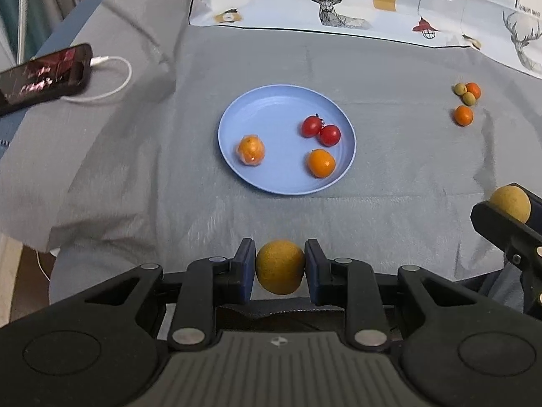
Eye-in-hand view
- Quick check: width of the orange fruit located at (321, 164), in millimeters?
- 34 mm
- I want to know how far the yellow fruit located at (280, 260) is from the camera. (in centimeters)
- 12.5 cm
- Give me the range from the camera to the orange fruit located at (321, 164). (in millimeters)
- 405 mm
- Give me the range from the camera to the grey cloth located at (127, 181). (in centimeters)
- 31.6 cm
